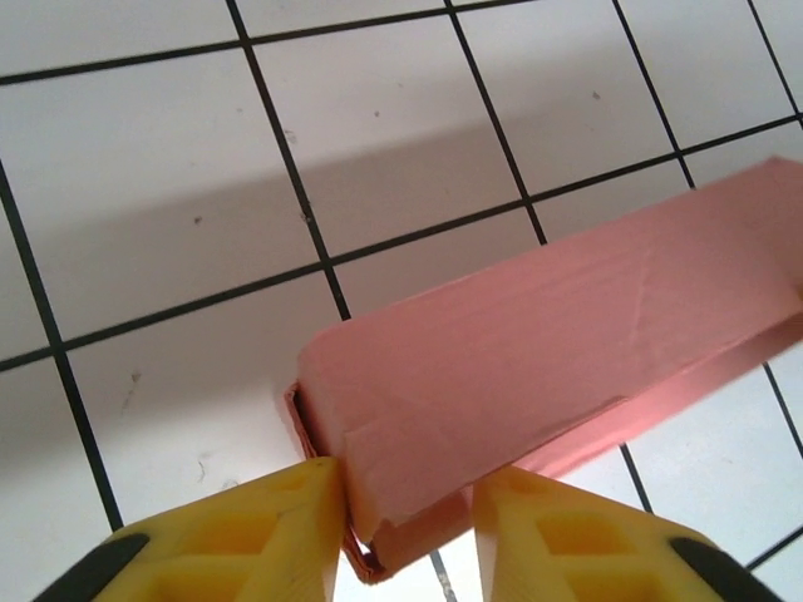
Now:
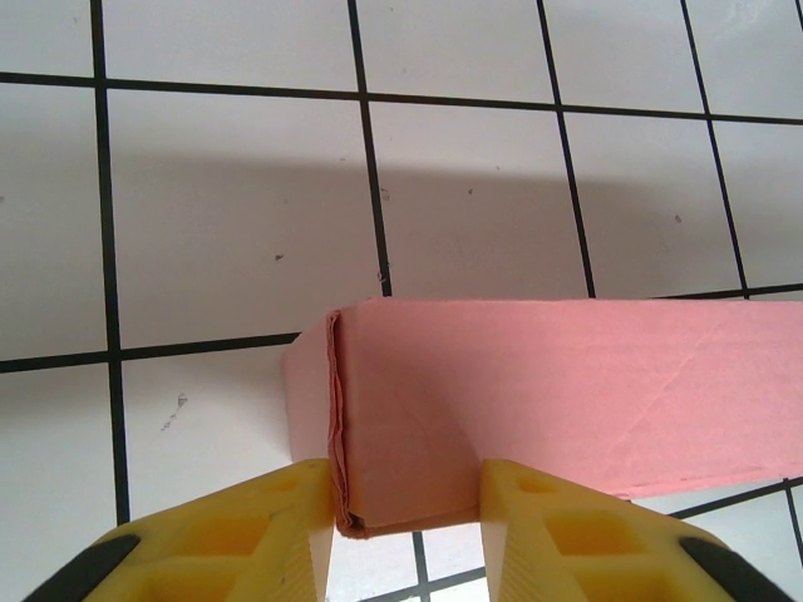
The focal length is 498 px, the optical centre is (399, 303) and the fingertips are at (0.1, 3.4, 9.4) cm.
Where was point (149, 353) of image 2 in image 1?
[93, 338]
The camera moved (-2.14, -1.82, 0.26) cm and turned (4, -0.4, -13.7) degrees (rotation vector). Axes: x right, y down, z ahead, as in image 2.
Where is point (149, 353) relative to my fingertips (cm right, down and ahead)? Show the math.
Same point in image 1: (93, 338)
Lens distortion: small
With the camera's turn undone = (93, 338) rotated by (-4, 0.4, 13.7) degrees = (93, 299)
Disparity in x = 93 - 149 = -56 px
Pixels from centre = 93 - 399 = -306 px
Depth = (focal length * move right - pixels from centre * move ahead) / disparity = (498 * (-2.14) - (-306) * 0.26) / (-56) = (-1065.72 - (-79.56)) / (-56) = -986.16 / (-56) = 17.6 cm
Right of the camera = (x - centre x) * depth / focal length = (149 - 399) * 17.6 / 498 = -8.8 cm
Down from the camera = (y - centre y) * depth / focal length = (353 - 303) * 17.6 / 498 = 1.8 cm
Offset = (right, down, depth) - fingertips = (-8.8, 1.8, 17.6) - (0.1, 3.4, 9.4) = (-8.9, -1.6, 8.2) cm
If I closed now, would that point be between the fingertips? no
